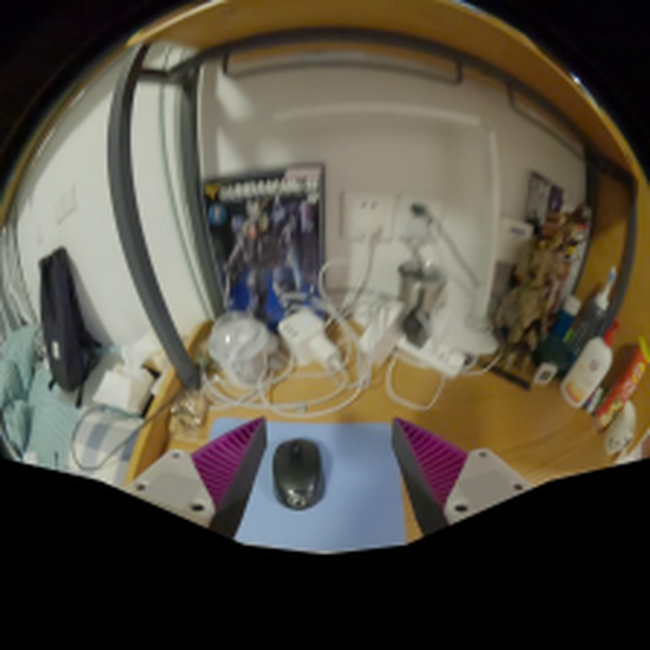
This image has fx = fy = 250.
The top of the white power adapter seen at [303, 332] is 6.0 centimeters above the table.
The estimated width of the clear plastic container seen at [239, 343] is 9.7 centimeters.
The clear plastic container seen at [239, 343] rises 10.2 centimeters from the table.
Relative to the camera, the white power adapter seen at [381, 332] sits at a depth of 37.4 centimeters.
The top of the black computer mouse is 4.6 centimeters above the table.
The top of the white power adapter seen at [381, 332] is 10.0 centimeters above the table.
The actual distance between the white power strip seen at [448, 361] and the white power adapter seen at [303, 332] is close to 24.3 centimeters.
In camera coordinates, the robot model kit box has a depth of 36.1 centimeters.
